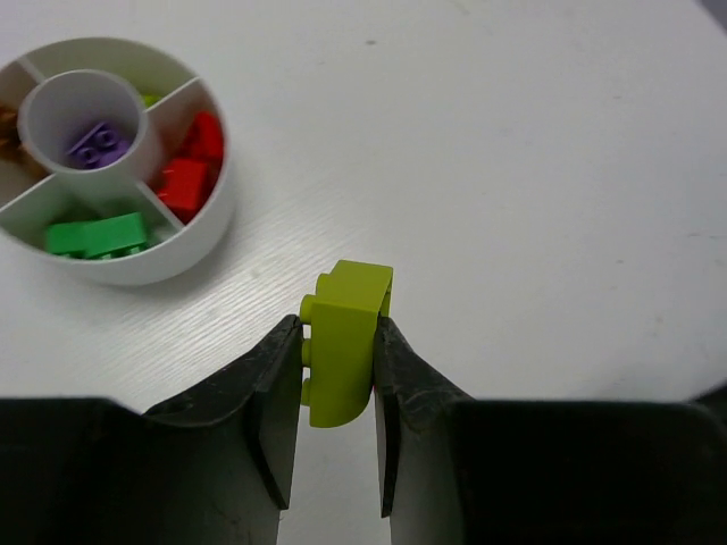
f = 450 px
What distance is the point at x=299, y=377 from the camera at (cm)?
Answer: I'd say 13 centimetres.
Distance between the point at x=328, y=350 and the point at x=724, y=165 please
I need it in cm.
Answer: The distance is about 55 centimetres.
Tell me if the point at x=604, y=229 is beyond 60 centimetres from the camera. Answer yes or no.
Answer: no
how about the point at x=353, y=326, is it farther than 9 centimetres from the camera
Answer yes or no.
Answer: yes
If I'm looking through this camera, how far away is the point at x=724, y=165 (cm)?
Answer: It's 48 centimetres away.
